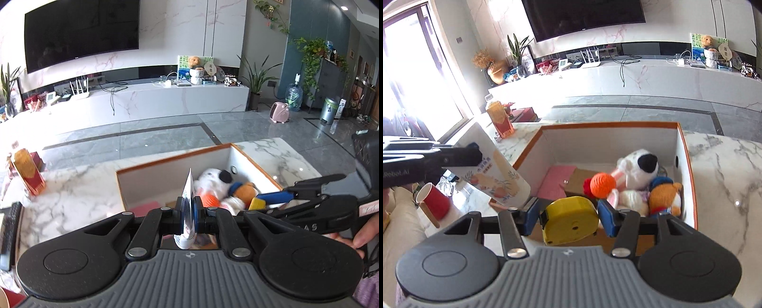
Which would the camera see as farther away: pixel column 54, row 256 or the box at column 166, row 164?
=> The box at column 166, row 164
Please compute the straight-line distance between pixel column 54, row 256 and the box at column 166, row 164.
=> About 1.1 feet
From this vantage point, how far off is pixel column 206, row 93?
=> About 5.7 feet
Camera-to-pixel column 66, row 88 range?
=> About 4.6 feet
